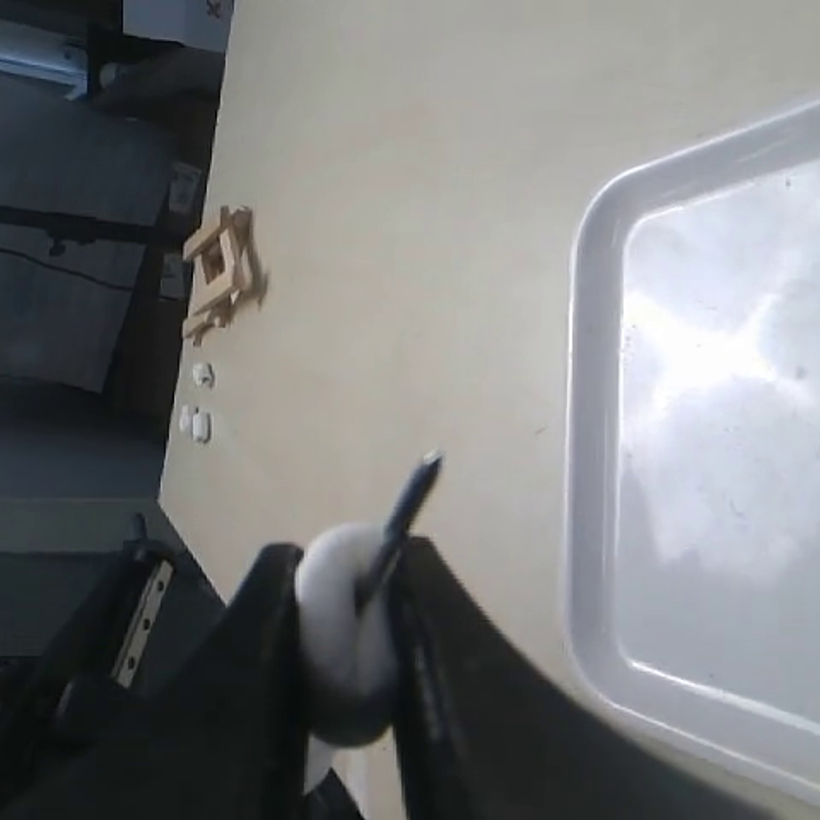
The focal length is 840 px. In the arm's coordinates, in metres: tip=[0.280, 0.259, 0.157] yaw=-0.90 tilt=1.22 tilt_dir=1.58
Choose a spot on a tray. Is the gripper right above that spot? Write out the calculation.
Tray: pixel (726, 537)
Where the gripper would land: right of the picture
Error right in the picture ≈ -0.079 m
Error up in the picture ≈ 0.022 m
Picture right, in the arm's axes = (cos(yaw), sin(yaw)) = (cos(-0.90), sin(-0.90)) = (0.622, -0.783)
Picture up, in the arm's axes = (-sin(yaw), cos(yaw)) = (0.783, 0.622)
Move = error right × picture right + error up × picture up = -0.079 × (0.622, -0.783) + 0.022 × (0.783, 0.622) = (-0.032, 0.076) m
Goal = tip + move = (0.280, 0.259) + (-0.032, 0.076) = (0.248, 0.335) m
Distance to move = √((-0.032)² + 0.076²) = 0.082 m
Lined up (within 0.02 m)? 0.082 ≥ 0.02, so no
